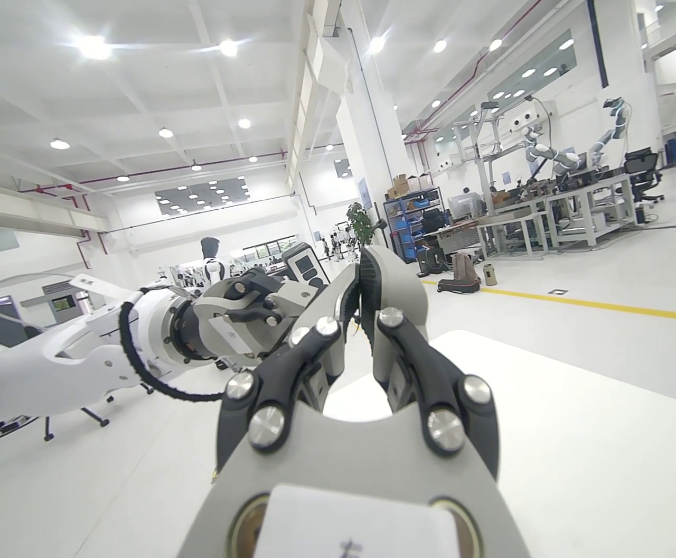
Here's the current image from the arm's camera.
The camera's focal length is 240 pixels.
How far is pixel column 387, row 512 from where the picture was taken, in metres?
It's 0.05 m away.
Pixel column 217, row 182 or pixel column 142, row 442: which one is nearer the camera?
Going with pixel column 142, row 442.
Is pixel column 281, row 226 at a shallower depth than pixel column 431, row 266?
no
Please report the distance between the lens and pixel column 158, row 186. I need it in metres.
6.11 m, roughly.
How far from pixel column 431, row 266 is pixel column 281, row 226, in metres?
Estimated: 4.38 m.
